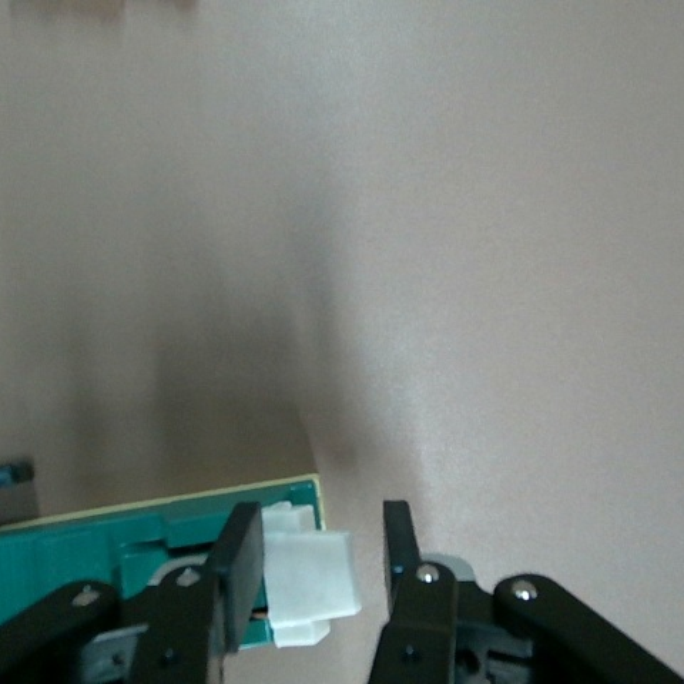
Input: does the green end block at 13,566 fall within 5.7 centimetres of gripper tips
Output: no
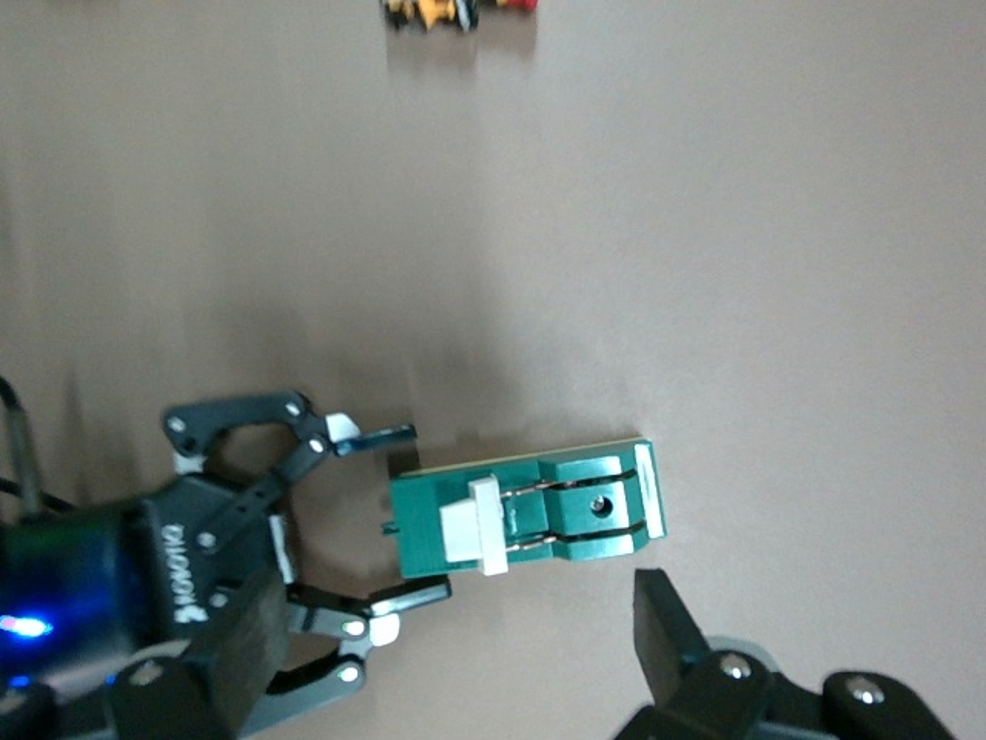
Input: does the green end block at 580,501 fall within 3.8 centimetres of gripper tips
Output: no
